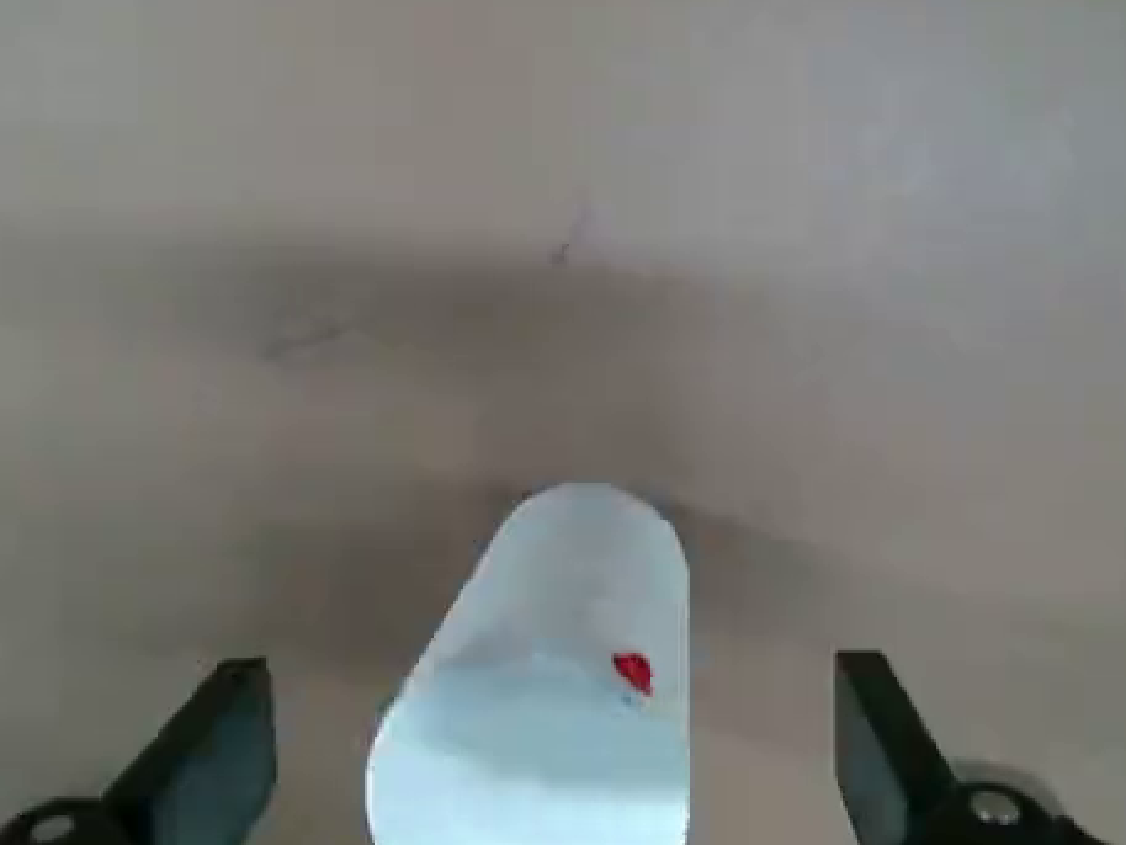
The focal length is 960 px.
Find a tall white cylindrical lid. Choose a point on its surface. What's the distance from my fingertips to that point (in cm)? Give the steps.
Where the fingertips would meet: at (562, 661), depth ≈ 15.6 cm
Tall white cylindrical lid: at (526, 772), depth ≈ 16.7 cm
Ahead = object depth − fingertip depth = 16.7 − 15.6 = 1.1 cm
Right of the fingertips ≈ -0.7 cm
Down from the fingertips ≈ 2.4 cm
Distance = √(ahead² + right² + down²) = √(1.1² + (-0.7)² + 2.4²) = 2.7 cm
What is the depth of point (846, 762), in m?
0.13
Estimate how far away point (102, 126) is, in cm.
27.5
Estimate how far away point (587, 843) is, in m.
0.17
